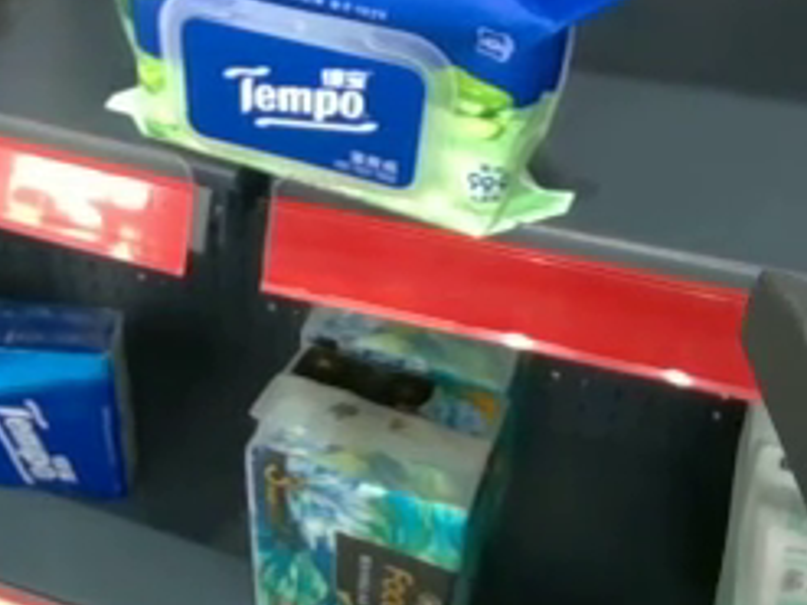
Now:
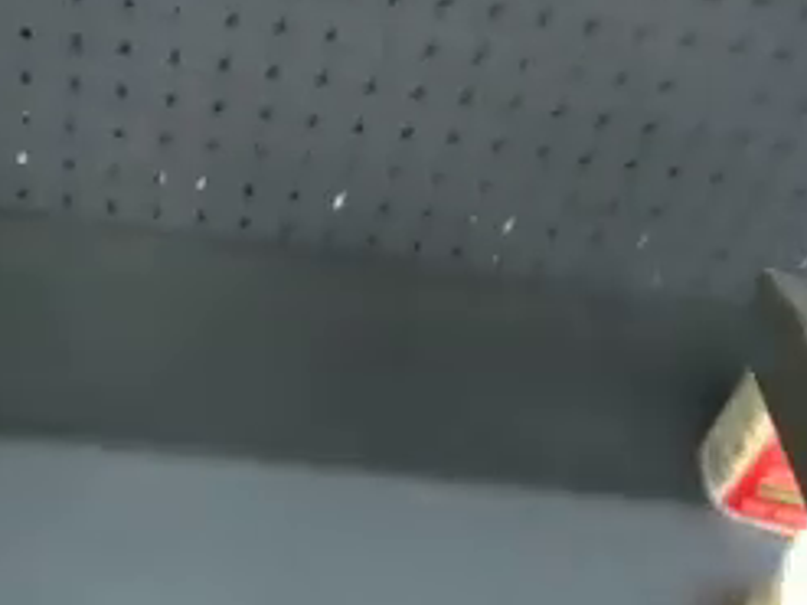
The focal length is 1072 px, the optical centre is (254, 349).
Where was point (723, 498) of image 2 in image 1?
out of view
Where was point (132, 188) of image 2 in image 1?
out of view
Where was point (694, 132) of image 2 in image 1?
out of view
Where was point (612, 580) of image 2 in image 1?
out of view
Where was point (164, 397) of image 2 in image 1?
[773, 64]
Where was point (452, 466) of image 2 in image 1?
out of view
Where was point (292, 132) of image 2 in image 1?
out of view
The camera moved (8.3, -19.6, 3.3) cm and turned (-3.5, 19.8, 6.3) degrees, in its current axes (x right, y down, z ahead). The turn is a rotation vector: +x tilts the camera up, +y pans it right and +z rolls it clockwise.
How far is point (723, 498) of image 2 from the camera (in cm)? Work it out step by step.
Match in image 1: out of view, so can't triangulate
Depth by eye ≈ 49.4 cm
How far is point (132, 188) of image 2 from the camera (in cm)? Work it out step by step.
Match in image 1: out of view, so can't triangulate
Depth by eye ≈ 53.4 cm
